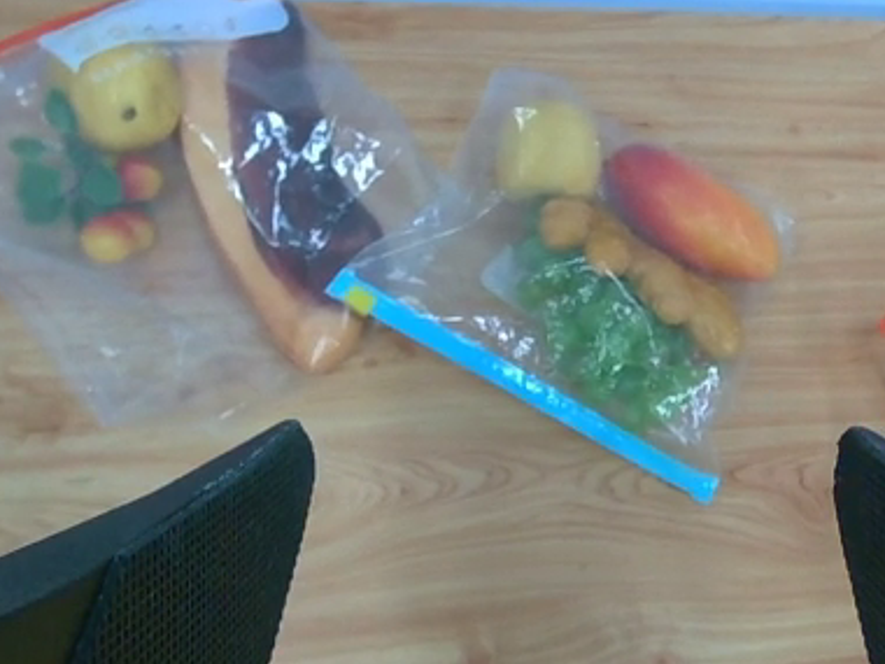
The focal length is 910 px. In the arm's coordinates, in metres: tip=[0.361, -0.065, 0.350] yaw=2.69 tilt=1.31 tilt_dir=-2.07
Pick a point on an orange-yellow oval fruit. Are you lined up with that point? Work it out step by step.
Orange-yellow oval fruit: at (674, 203)
Going straight down, the gripper lands at: (471, 655)
Offset right in the picture ≈ 0.097 m
Offset up in the picture ≈ 0.234 m
Picture right, in the arm's axes = (cos(yaw), sin(yaw)) = (cos(2.69), sin(2.69)) = (-0.900, 0.436)
Picture up, in the arm's axes = (-sin(yaw), cos(yaw)) = (-0.436, -0.900)
Move = offset right × picture right + offset up × picture up = 0.097 × (-0.900, 0.436) + 0.234 × (-0.436, -0.900) = (-0.189, -0.168) m
New position = tip + move = (0.361, -0.065) + (-0.189, -0.168) = (0.172, -0.233) m
Distance to move = √((-0.189)² + (-0.168)²) = 0.253 m
Lined up (within 0.02 m)? 0.253 ≥ 0.02, so no
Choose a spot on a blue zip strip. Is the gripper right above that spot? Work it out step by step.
Blue zip strip: at (348, 285)
Going straight down, the gripper lands at: (471, 655)
Offset right in the picture ≈ -0.074 m
Offset up in the picture ≈ 0.172 m
Picture right, in the arm's axes = (cos(yaw), sin(yaw)) = (cos(2.69), sin(2.69)) = (-0.900, 0.436)
Picture up, in the arm's axes = (-sin(yaw), cos(yaw)) = (-0.436, -0.900)
Move = offset right × picture right + offset up × picture up = -0.074 × (-0.900, 0.436) + 0.172 × (-0.436, -0.900) = (-0.008, -0.187) m
New position = tip + move = (0.361, -0.065) + (-0.008, -0.187) = (0.353, -0.252) m
Distance to move = √((-0.008)² + (-0.187)²) = 0.187 m
Lined up (within 0.02 m)? 0.187 ≥ 0.02, so no
